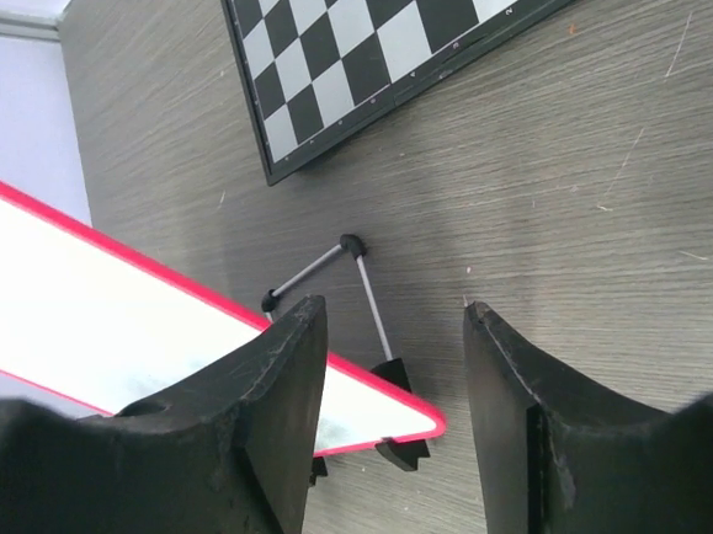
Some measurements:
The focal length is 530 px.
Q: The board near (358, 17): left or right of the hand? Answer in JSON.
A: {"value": "left"}
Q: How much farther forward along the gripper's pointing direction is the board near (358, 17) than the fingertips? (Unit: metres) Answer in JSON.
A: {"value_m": 0.249}
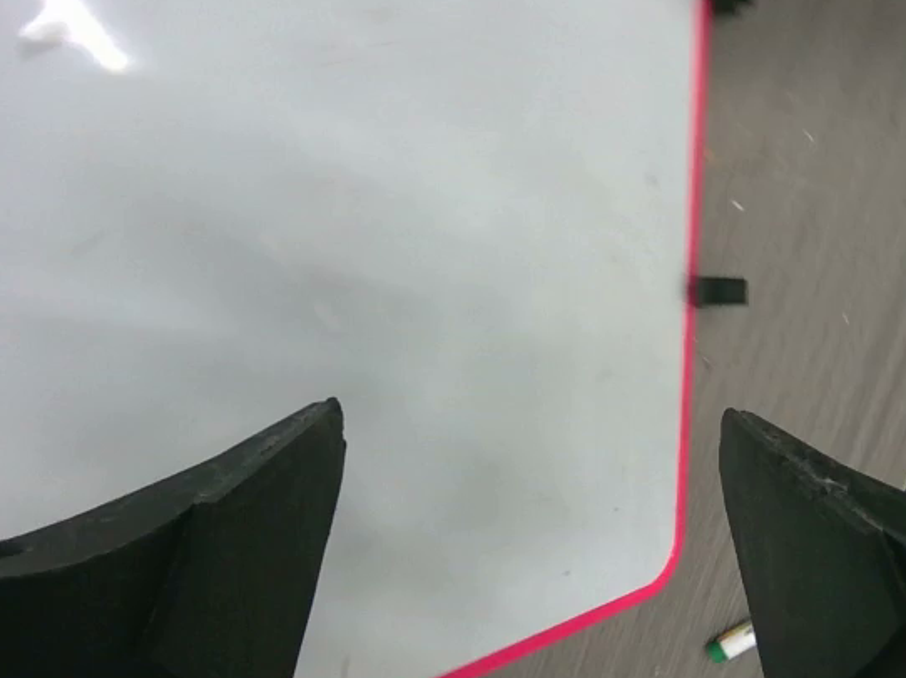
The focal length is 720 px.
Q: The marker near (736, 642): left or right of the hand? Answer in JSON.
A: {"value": "right"}
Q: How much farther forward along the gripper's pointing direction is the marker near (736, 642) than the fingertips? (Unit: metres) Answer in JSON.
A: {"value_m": 0.028}
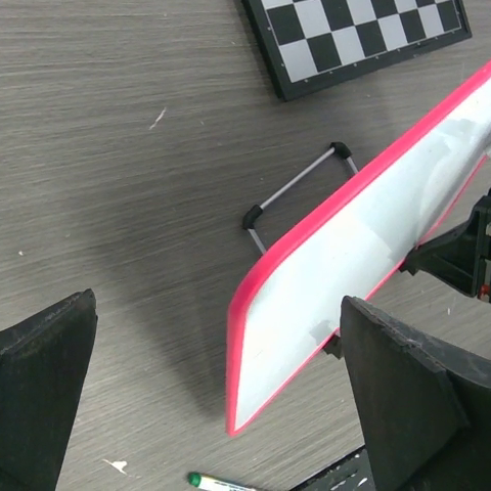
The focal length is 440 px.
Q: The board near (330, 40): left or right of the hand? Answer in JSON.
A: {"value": "right"}
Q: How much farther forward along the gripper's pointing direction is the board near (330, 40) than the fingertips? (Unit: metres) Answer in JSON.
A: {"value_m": 0.371}
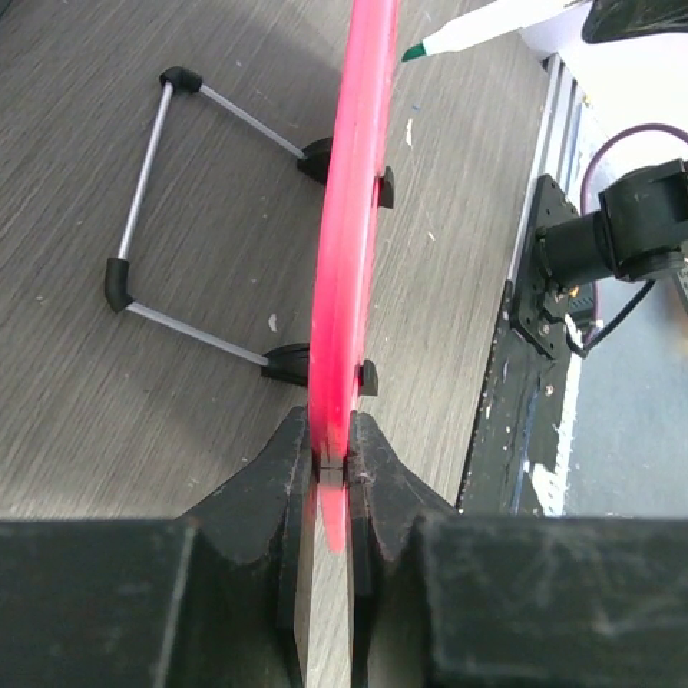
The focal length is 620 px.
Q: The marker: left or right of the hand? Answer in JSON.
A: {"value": "right"}
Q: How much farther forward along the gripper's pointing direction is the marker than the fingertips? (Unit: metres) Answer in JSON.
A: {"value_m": 0.096}
